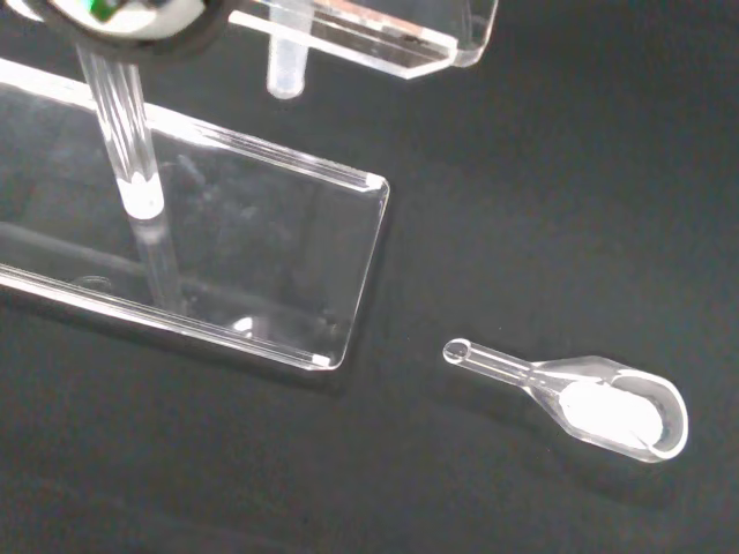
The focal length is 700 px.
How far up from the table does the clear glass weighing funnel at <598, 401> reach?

Roughly 0.024 m.

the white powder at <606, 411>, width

Roughly 0.021 m.

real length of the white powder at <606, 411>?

Roughly 0.046 m.

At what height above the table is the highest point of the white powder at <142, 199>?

Roughly 0.033 m.

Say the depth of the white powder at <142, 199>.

Roughly 0.290 m.

